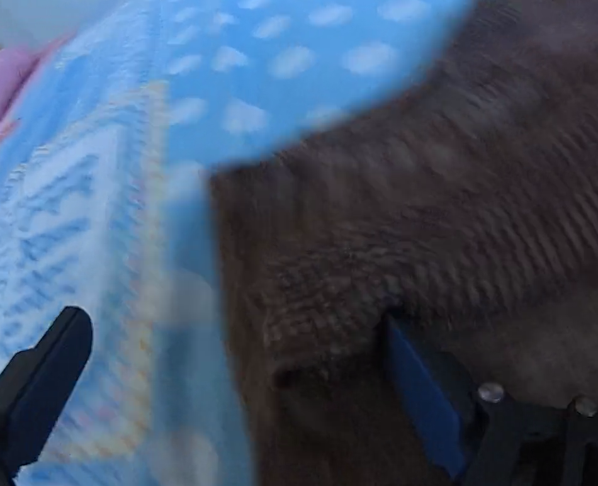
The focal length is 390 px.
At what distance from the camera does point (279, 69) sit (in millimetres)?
236

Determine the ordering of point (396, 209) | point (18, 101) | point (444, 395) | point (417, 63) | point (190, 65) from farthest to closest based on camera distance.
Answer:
point (18, 101)
point (190, 65)
point (417, 63)
point (396, 209)
point (444, 395)

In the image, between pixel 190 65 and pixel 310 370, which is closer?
pixel 310 370

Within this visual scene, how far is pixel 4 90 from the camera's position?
2.185 ft

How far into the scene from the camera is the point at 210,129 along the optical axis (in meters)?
0.227

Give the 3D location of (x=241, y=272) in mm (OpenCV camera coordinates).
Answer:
(-23, 12, 157)

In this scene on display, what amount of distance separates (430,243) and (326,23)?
20.2 centimetres

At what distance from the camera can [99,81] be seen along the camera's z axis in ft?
1.233

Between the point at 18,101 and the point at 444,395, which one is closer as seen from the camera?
the point at 444,395

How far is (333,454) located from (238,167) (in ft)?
0.437

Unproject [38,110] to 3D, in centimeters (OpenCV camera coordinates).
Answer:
(-38.7, -19.6, 45.6)

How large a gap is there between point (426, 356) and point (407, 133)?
0.103 meters

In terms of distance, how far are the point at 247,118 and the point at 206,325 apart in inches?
5.04

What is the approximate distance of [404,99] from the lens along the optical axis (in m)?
0.173

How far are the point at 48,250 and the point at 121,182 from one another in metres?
0.079

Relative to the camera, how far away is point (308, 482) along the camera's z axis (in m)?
0.104

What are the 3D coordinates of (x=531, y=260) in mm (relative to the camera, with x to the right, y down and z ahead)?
(75, 7, 107)

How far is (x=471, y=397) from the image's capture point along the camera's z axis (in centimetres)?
7.5

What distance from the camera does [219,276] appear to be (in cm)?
16.4

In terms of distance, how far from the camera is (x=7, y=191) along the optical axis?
336 mm

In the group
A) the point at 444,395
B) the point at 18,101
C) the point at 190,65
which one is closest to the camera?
the point at 444,395

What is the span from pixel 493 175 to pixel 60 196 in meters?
0.299

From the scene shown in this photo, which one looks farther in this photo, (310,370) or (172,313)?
(172,313)
